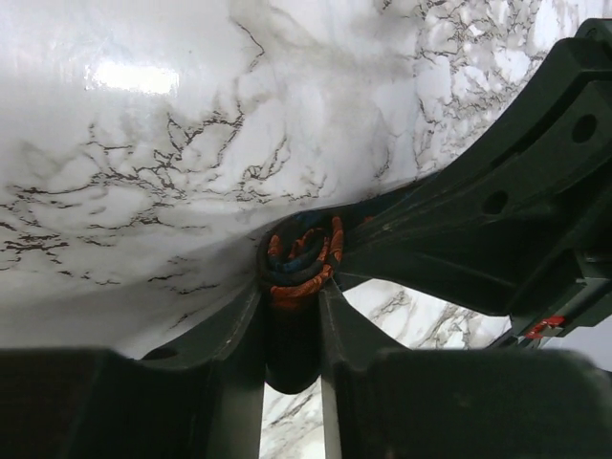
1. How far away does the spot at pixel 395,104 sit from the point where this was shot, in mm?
About 212 millimeters
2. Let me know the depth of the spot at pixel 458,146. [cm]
About 27.4 centimeters
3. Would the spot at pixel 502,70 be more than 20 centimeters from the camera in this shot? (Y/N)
Y
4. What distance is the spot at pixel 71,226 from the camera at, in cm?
About 11.5 centimeters
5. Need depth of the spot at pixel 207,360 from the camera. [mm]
About 66 millimeters
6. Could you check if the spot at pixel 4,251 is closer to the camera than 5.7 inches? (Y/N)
Y
